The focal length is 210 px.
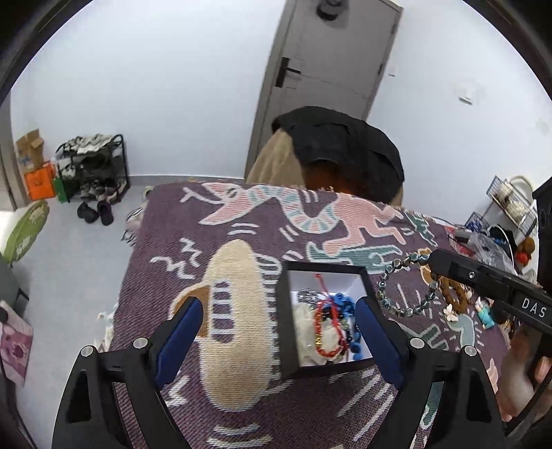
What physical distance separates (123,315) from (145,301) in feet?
0.108

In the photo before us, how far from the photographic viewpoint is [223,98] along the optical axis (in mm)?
1203

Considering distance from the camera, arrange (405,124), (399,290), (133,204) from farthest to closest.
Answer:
(133,204)
(405,124)
(399,290)

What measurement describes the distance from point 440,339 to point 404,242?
23.6 cm

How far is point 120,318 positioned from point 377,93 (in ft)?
6.377

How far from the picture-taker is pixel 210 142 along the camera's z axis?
1.428 meters

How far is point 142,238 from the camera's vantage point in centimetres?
26.0

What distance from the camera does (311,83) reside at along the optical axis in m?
1.217

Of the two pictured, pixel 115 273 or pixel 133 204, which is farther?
pixel 133 204

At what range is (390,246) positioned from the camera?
1.297 ft

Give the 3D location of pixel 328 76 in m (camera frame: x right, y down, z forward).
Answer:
(0.371, -1.196, 1.184)

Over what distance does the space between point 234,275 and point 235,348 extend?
97 millimetres

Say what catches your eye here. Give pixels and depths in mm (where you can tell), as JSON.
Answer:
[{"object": "teal bead bracelet", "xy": [397, 294]}, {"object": "black garment", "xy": [345, 145], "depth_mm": 586}, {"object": "black jewelry box", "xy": [288, 311], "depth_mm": 197}, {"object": "small figurine", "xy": [485, 313]}]

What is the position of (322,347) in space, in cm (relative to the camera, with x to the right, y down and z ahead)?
(4.8, 11.5, 20.4)

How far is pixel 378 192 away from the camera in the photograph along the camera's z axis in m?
0.638

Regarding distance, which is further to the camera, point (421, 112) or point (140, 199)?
point (140, 199)

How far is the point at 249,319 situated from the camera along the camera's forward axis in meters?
0.229

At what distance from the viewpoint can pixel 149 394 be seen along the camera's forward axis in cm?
4.4
